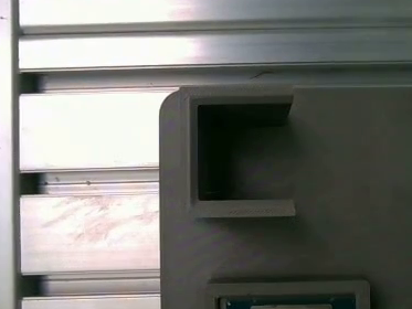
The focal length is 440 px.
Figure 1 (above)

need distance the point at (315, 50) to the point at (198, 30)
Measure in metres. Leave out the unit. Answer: 0.047
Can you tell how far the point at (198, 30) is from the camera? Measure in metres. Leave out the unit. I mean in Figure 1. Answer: 0.181
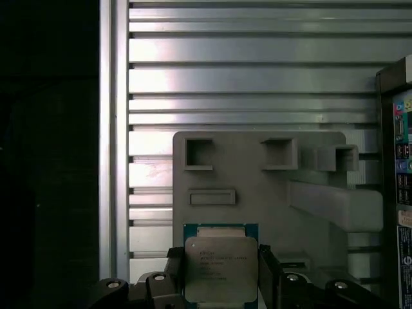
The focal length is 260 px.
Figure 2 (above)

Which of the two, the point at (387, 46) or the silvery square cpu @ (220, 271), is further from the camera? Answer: point at (387, 46)
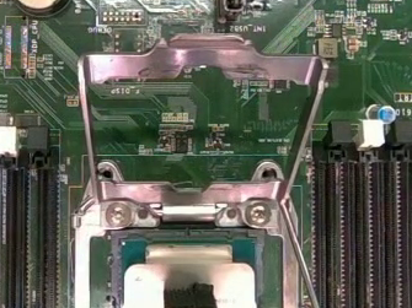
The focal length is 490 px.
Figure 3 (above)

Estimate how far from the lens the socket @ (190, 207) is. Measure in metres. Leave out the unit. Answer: 0.165
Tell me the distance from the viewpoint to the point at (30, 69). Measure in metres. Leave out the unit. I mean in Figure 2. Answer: 1.153
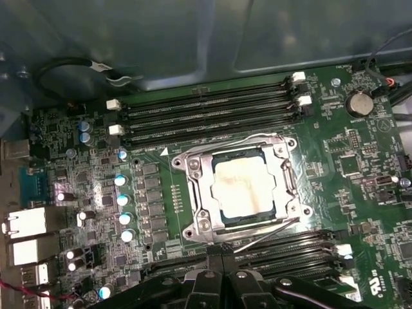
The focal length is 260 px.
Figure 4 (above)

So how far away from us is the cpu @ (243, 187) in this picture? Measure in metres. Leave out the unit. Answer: 0.195
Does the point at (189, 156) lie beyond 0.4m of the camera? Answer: No
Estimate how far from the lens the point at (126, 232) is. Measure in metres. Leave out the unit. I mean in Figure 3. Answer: 0.164
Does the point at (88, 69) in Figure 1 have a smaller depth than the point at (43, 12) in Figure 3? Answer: No
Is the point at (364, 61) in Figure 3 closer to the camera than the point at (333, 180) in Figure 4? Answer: Yes
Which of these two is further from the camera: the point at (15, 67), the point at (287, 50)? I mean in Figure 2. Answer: point at (15, 67)
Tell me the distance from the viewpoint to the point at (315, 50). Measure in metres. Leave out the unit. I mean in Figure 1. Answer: 0.174
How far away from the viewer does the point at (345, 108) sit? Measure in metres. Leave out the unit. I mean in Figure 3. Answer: 0.175
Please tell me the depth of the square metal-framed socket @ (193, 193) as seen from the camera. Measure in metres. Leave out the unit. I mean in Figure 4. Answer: 0.197
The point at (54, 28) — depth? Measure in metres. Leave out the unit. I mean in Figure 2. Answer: 1.160
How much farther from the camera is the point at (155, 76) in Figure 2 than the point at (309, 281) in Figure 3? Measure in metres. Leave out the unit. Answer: 0.152
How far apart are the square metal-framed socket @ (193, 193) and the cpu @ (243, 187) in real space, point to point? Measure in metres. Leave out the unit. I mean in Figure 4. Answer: 0.038
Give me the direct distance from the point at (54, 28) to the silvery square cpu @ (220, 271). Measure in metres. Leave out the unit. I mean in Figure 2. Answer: 1.395
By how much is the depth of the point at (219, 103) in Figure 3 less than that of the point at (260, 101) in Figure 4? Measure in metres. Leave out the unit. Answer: 0.041
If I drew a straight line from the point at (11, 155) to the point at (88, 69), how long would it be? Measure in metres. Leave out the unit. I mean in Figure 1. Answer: 0.045
